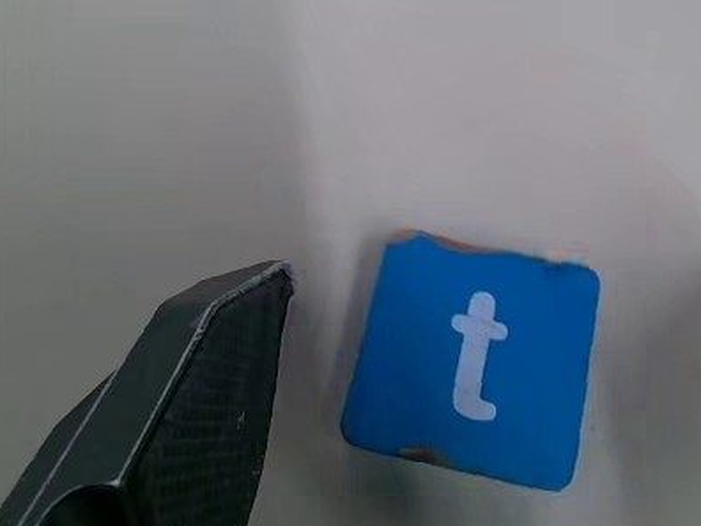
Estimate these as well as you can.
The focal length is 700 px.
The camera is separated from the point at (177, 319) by 0.076 m.
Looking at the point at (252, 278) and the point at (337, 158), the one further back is the point at (337, 158).
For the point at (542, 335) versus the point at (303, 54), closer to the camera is the point at (542, 335).
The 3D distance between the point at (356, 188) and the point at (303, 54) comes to 0.027 m.
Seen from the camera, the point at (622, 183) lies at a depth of 0.111 m.
